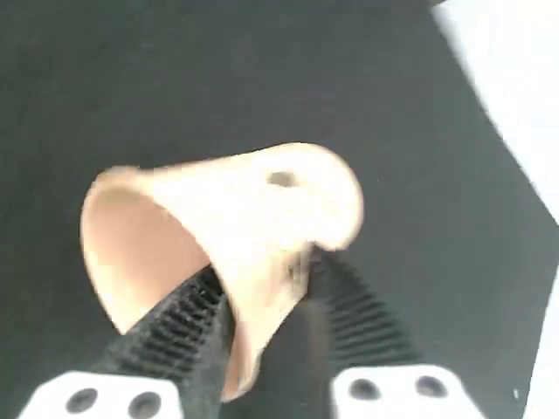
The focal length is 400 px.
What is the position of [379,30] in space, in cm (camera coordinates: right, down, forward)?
(6.4, -10.5, 24.3)

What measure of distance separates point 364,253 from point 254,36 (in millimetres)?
134

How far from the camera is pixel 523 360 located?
361 millimetres

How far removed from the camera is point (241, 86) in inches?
7.27

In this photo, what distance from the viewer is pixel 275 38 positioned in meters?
0.196

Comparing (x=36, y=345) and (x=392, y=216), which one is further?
(x=392, y=216)

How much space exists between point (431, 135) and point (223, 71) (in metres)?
0.164

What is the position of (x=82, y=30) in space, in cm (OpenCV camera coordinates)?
(-7.0, -6.3, 14.5)

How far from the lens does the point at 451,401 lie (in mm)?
74

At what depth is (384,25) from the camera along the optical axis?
24.5 cm

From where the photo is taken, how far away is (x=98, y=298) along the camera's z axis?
147 mm

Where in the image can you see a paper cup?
(237, 236)

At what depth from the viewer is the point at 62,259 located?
0.462ft

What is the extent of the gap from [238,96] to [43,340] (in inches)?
4.90

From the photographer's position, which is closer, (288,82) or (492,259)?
(288,82)

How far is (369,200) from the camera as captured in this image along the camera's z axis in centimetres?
23.7

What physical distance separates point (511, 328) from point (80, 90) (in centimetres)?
37.5
